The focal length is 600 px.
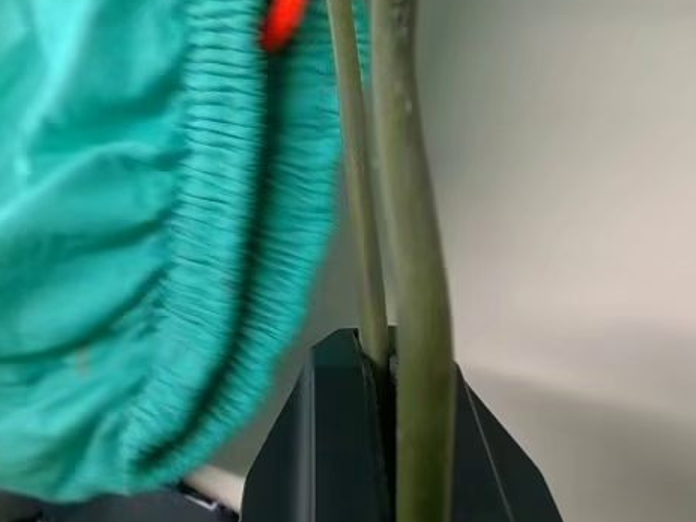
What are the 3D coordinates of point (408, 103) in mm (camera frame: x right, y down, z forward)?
(6, -15, 58)

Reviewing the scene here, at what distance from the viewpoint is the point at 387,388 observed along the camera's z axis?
0.251 feet

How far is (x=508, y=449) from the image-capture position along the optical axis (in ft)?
0.224

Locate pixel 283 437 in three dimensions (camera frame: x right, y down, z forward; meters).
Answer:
(-0.008, 0.021, 0.068)

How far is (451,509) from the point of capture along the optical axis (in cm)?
6.0

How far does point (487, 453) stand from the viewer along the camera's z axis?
0.220 feet

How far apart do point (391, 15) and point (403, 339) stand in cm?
3.1

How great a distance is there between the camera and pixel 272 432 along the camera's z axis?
69 mm

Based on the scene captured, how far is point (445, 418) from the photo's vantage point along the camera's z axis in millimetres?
60

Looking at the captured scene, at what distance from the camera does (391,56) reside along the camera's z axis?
2.29 inches

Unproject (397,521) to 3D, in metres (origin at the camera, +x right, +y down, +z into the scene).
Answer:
(0.005, 0.027, 0.060)

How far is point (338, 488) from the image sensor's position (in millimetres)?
59

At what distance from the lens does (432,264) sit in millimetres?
58
